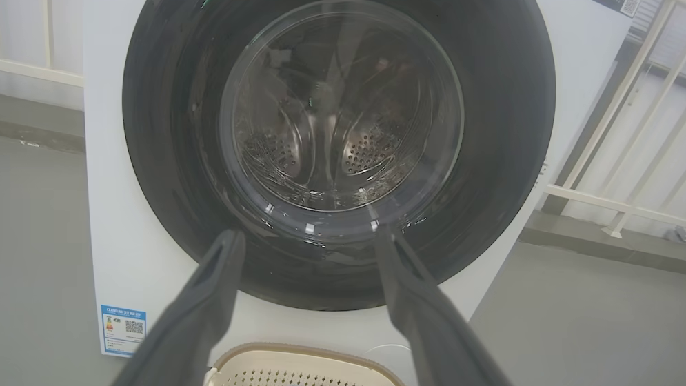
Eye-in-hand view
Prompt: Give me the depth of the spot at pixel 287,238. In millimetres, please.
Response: 445 mm

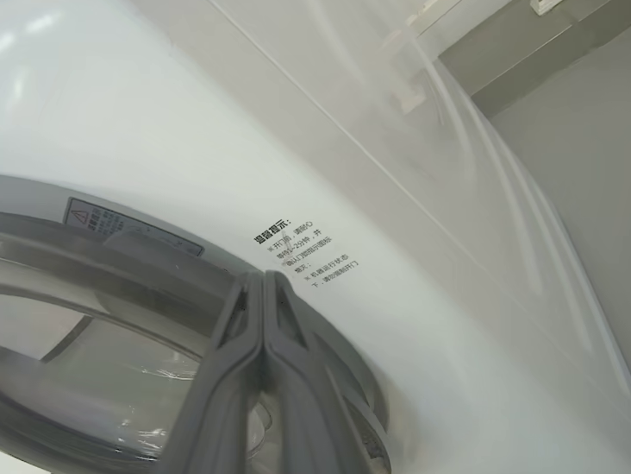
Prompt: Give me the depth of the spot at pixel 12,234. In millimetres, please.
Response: 138 mm

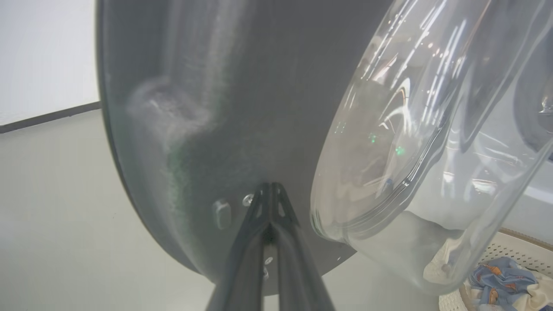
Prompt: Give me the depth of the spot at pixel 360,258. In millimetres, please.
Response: 541 mm

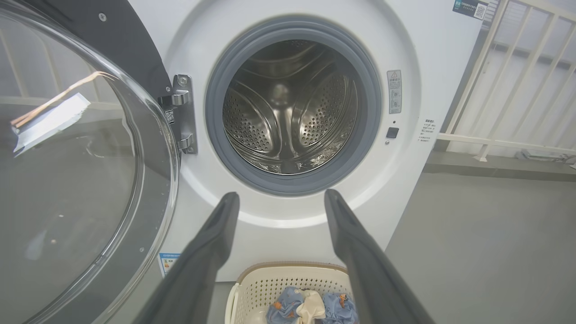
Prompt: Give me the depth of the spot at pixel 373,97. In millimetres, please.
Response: 396 mm

